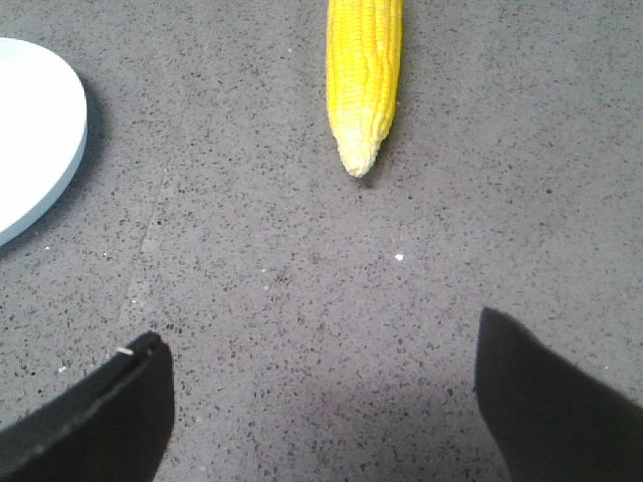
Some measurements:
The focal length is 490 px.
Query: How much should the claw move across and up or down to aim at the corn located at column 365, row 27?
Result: Right 1.0 inches / up 3.1 inches
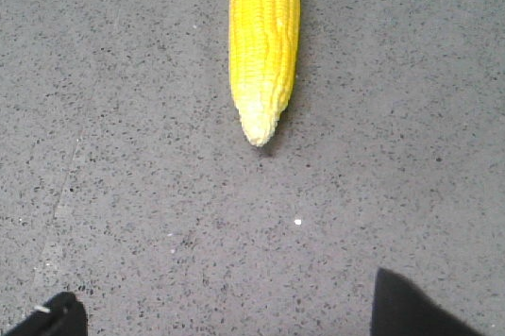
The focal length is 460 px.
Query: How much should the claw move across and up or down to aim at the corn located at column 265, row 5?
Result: Right 0.9 inches / up 3.1 inches
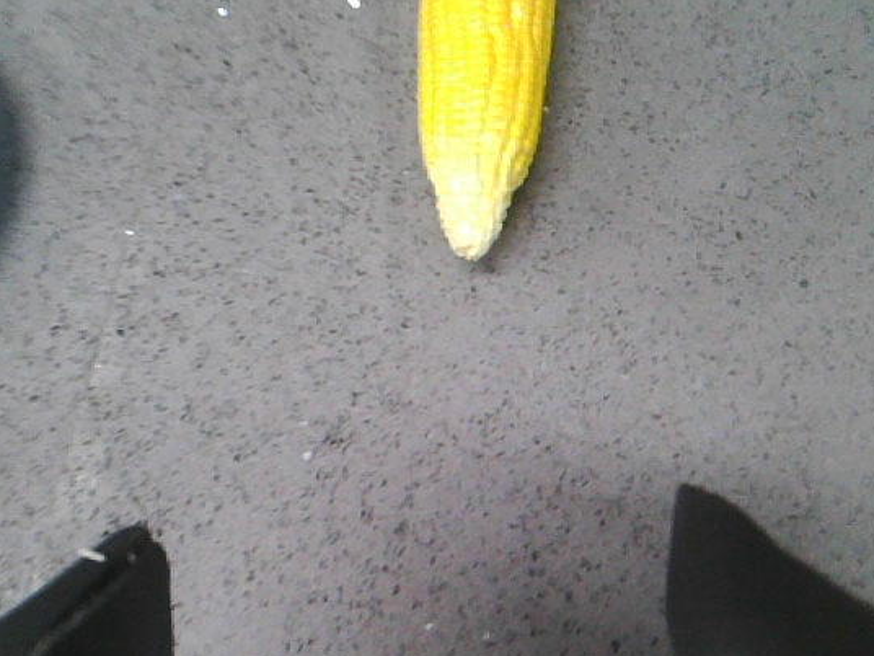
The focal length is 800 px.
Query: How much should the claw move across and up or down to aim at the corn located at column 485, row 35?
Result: Right 0.8 inches / up 3.0 inches
